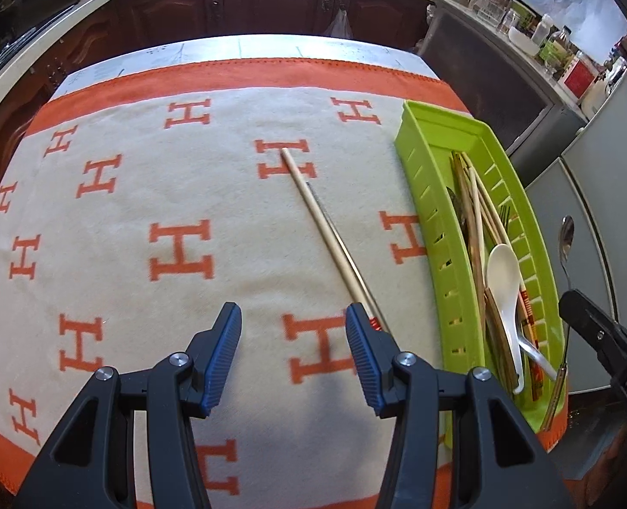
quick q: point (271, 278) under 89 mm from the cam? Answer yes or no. no
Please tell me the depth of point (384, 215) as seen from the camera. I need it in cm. Somewhere near 20.2 cm.
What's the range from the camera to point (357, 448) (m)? I'd estimate 0.136 m.
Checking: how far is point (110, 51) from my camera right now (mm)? Roughly 424 mm from the viewpoint.
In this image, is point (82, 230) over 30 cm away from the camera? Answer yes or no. no
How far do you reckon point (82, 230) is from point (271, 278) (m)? Straight line: 0.162 m.
